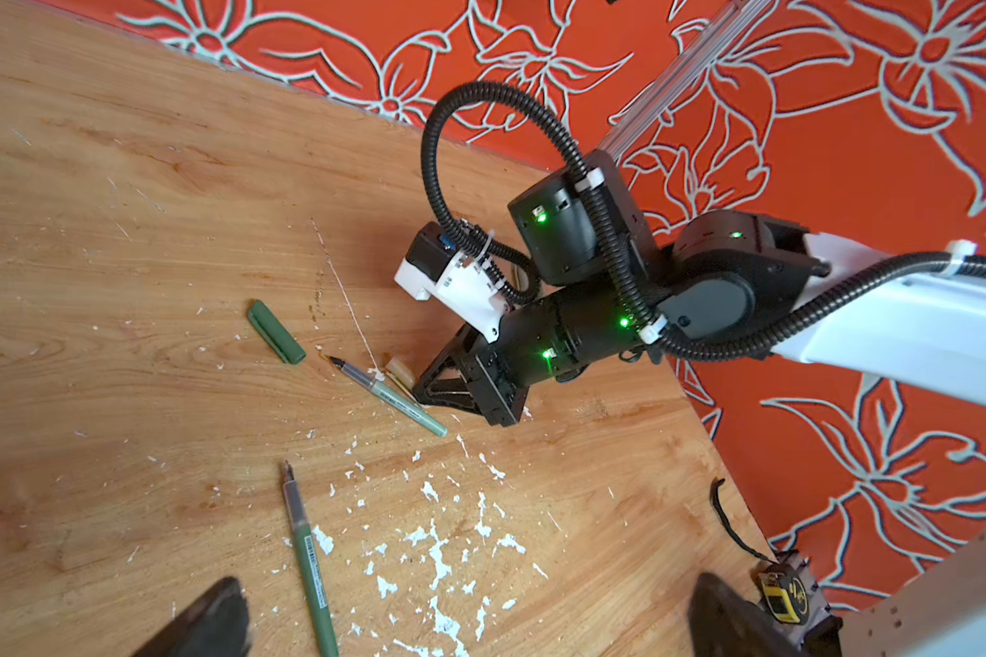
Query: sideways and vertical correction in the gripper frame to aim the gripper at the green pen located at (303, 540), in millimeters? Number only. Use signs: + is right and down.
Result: (-103, 153)
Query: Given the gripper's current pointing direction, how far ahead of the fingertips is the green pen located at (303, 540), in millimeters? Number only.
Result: 148
